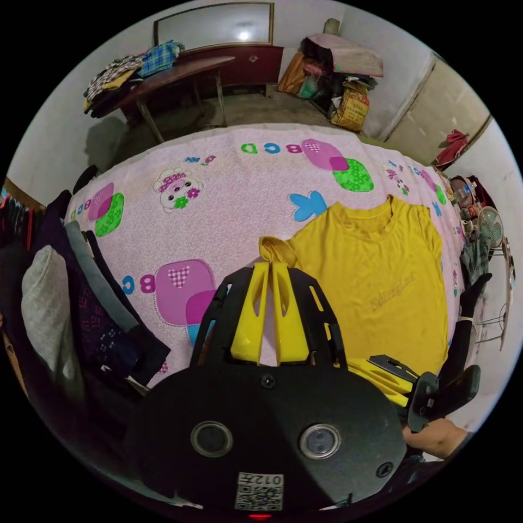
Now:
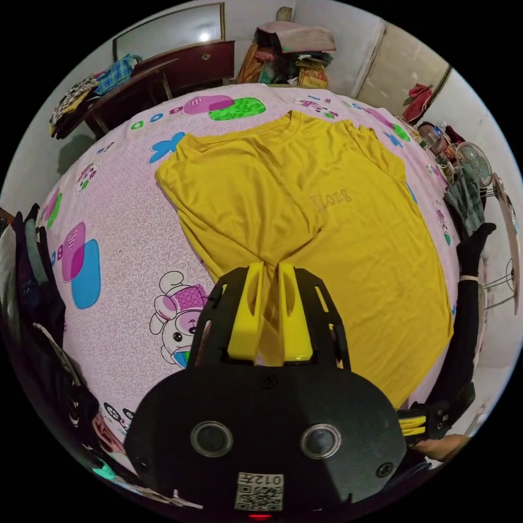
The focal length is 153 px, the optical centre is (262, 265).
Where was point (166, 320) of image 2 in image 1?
hidden
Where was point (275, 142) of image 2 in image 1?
[385, 232]
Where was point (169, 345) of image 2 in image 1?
hidden
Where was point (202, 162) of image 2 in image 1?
[349, 243]
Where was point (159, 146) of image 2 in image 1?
[299, 201]
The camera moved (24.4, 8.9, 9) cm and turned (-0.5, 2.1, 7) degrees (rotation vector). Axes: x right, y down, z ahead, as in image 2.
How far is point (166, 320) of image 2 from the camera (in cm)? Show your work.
In image 1: hidden, so can't triangulate
Depth by eye ≈ 15.7 cm
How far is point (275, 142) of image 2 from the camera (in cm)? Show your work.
In image 1: (385, 232)
Lens distortion: too large to triangulate
Depth by eye ≈ 20.5 cm
